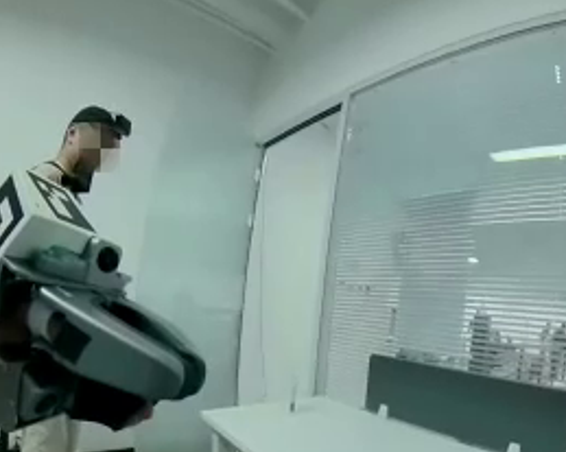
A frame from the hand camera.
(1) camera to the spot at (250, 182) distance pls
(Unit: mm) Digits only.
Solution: 2683
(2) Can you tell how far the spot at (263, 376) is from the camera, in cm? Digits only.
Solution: 196.1
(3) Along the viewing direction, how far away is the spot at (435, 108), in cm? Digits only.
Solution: 134.0
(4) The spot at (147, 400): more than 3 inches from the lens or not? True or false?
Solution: true
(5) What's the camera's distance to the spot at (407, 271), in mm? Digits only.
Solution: 1211
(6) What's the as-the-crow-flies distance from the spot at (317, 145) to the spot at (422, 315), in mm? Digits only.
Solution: 1297
